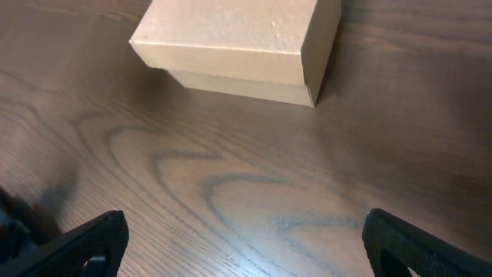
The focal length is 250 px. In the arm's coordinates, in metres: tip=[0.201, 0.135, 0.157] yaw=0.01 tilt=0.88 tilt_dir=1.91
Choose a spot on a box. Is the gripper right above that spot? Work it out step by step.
Box: at (240, 47)
Going straight down, the gripper lands at: (307, 235)
Error right in the image ≈ -0.029 m
Error up in the image ≈ 0.149 m
Image right, in the arm's axes = (cos(yaw), sin(yaw)) = (cos(0.01), sin(0.01)) = (1.000, 0.010)
Image up, in the arm's axes = (-sin(yaw), cos(yaw)) = (-0.010, 1.000)
Move = error right × image right + error up × image up = -0.029 × (1.000, 0.010) + 0.149 × (-0.010, 1.000) = (-0.030, 0.149) m
Target = tip + move = (0.201, 0.135) + (-0.030, 0.149) = (0.171, 0.284) m
Length of the move = √((-0.030)² + 0.149²) = 0.152 m
Lined up (within 0.02 m)? 0.152 ≥ 0.02, so no
